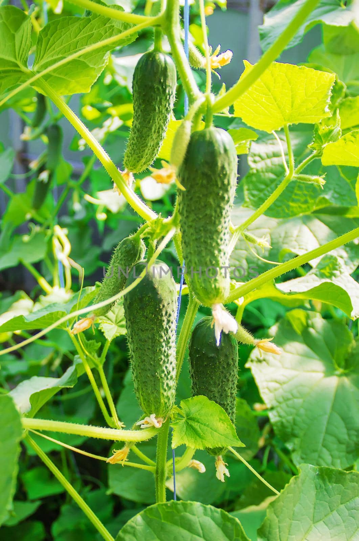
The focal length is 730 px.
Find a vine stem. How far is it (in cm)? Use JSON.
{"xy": [99, 155], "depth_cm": 46.1}
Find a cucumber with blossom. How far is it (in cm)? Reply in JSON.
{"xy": [208, 218], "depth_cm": 38.1}
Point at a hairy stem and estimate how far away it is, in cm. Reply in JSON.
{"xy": [89, 430], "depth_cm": 42.4}
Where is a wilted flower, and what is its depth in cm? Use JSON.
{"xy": [222, 322], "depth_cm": 38.5}
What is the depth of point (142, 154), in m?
0.44
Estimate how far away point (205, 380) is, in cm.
45.3
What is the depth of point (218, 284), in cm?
38.5
